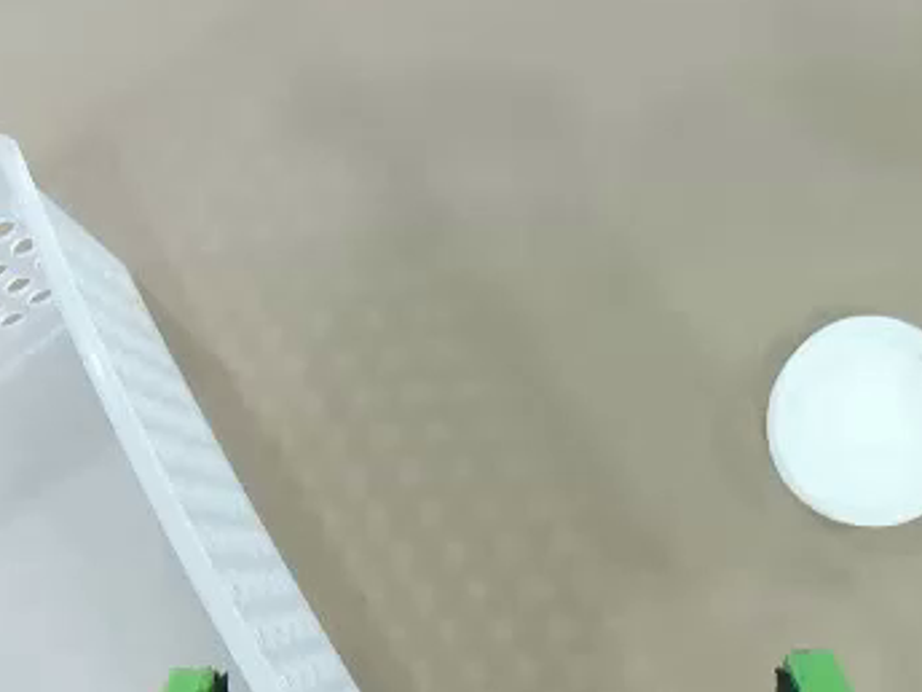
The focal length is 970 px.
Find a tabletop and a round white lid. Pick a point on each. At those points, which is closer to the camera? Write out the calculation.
Tabletop: at (540, 105), depth: about 26.9 cm
Round white lid: at (872, 425), depth: about 24.2 cm
Depths: 24.2 < 26.9
Closer: round white lid
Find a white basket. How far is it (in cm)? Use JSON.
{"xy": [202, 559], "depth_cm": 18.9}
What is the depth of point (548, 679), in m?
0.25
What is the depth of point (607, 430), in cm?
25.5
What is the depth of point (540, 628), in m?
0.25
